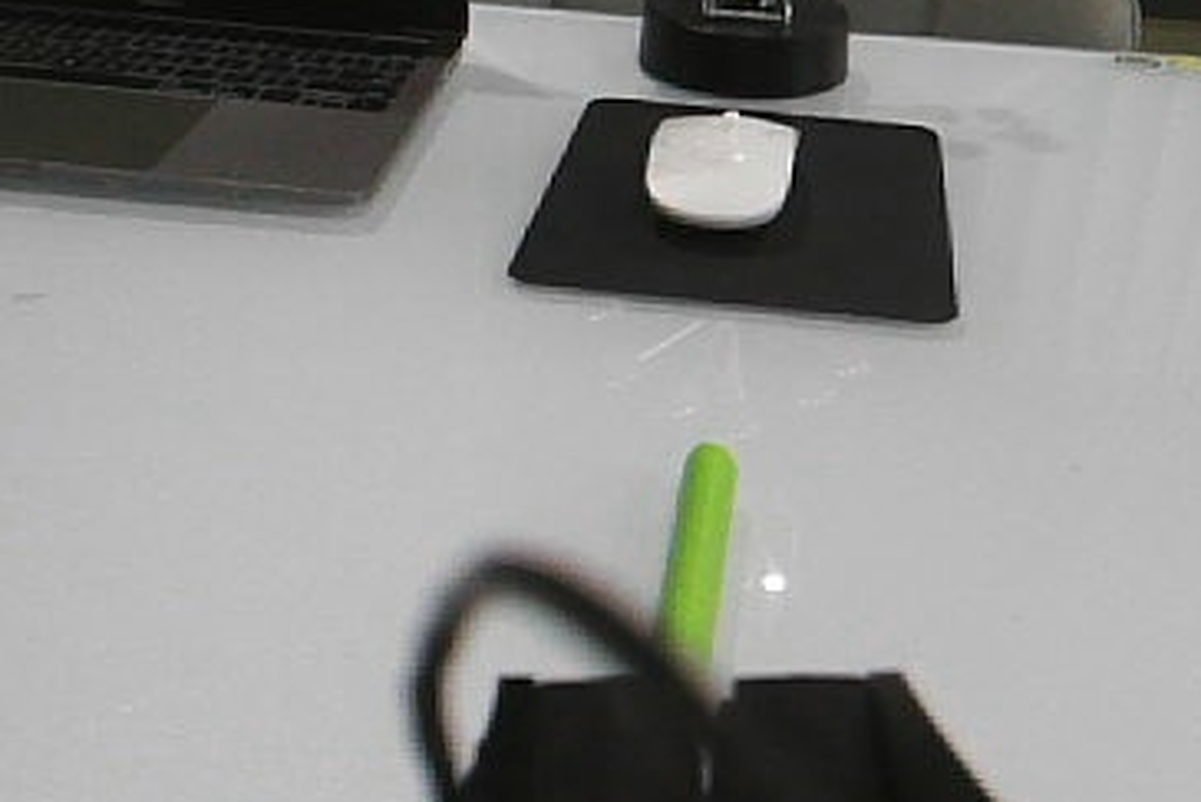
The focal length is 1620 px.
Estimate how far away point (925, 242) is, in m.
0.633
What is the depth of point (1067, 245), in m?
0.644
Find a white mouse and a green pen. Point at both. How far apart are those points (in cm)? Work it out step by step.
White mouse: at (720, 169), depth ≈ 63.3 cm
Green pen: at (691, 612), depth ≈ 39.9 cm
Gap in the image plane ≈ 13.7 cm
Depth gap = 63.3 − 39.9 = 23.4 cm
Straight-line distance = √(gap in the image plane² + depth gap²) = √(13.7² + 23.4²) = 27.1 cm
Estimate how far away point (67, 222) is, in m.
0.603
